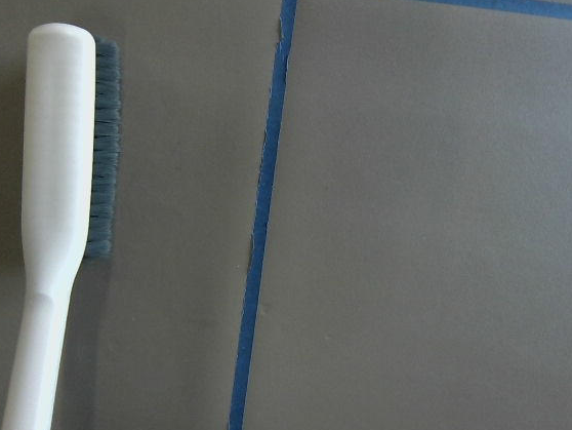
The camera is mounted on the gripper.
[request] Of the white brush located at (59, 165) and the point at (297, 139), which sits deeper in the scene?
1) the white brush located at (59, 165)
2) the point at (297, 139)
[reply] 2)
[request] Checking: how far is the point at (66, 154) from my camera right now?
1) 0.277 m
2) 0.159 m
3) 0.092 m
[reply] 1)
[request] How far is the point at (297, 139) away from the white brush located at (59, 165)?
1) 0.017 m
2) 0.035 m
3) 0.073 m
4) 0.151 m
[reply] 4)
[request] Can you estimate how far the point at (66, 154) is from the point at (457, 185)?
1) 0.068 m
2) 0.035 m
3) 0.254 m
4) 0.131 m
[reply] 3)
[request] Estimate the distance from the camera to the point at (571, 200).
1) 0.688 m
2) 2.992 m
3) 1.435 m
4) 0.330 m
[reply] 4)
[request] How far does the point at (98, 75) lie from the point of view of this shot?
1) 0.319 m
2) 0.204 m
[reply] 1)
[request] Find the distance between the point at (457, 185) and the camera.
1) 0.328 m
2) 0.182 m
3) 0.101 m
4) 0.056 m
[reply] 1)
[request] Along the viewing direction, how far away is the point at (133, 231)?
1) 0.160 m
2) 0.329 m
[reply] 2)
